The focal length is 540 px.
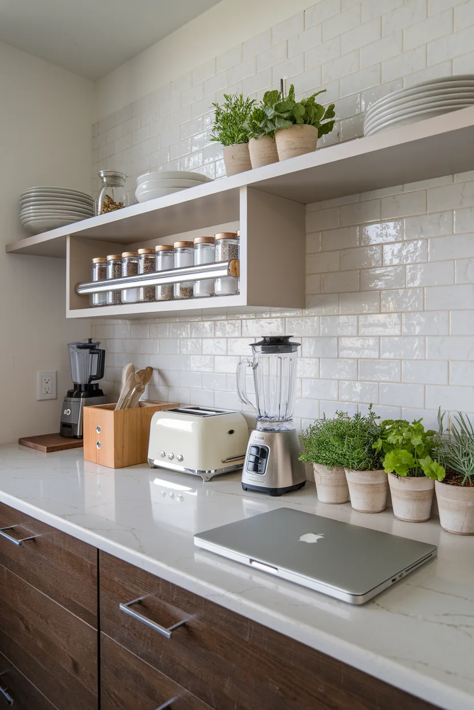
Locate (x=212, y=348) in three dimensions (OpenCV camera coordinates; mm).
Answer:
(-95, -26, 2096)

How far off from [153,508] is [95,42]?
2058 mm

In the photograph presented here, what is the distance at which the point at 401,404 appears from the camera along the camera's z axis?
1525 millimetres

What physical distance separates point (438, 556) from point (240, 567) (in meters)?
0.43

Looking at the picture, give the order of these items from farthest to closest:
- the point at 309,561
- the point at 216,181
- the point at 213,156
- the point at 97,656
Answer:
the point at 213,156, the point at 216,181, the point at 97,656, the point at 309,561

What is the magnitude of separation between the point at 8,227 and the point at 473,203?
6.48 ft

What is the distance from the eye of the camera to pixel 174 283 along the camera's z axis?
1.73 meters

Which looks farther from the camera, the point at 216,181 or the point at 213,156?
the point at 213,156

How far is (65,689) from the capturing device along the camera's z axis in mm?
1408

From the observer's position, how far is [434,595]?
3.13ft

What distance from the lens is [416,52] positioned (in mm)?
1489

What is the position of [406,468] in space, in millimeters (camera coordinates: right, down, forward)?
(413, 277, 1307)

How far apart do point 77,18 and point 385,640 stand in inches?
96.0

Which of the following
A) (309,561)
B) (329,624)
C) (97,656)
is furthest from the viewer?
(97,656)

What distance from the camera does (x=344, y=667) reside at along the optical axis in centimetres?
82

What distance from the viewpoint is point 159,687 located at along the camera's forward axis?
1121 mm

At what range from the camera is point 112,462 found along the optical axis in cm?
192

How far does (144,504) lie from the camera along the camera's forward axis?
4.91ft

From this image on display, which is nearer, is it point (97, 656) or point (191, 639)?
point (191, 639)

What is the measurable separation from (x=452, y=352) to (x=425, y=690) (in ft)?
2.93

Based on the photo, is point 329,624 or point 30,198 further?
point 30,198

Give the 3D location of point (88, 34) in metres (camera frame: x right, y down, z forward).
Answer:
(-0.64, -1.38, 2.30)

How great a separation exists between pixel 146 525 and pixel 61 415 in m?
1.33
